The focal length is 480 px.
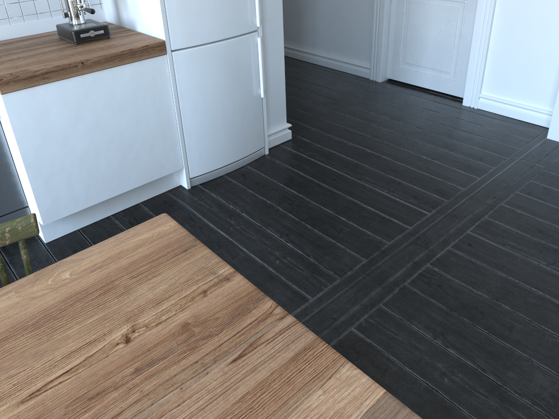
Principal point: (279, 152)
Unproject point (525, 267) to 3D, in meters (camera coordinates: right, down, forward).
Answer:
(1.08, 0.51, 2.12)

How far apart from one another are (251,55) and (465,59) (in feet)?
6.08

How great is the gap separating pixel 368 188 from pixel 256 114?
0.82 metres

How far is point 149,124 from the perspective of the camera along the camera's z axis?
2.50 m

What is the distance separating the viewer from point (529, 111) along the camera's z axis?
11.2 ft

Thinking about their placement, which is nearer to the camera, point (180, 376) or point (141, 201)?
point (180, 376)

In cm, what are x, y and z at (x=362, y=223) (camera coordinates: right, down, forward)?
(42, 36, 245)

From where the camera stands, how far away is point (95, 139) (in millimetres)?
2333

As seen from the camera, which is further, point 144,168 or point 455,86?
point 455,86

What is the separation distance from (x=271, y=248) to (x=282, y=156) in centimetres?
93

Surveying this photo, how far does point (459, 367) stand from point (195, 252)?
3.61 feet

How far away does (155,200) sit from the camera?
2718 mm

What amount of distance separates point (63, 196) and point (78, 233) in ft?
0.85

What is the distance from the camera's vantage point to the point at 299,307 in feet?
6.42

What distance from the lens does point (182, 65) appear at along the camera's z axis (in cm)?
251

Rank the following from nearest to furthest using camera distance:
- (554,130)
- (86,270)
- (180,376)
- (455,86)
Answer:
(180,376)
(86,270)
(554,130)
(455,86)

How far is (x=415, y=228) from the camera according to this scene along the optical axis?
2.39 m

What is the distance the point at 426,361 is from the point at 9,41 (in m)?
2.47

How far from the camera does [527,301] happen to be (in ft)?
6.37

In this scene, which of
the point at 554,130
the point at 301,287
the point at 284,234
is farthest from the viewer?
the point at 554,130

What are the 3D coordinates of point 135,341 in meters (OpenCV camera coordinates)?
(-0.28, 0.37, 0.94)

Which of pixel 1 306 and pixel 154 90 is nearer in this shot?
pixel 1 306

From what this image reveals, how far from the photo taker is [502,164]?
115 inches
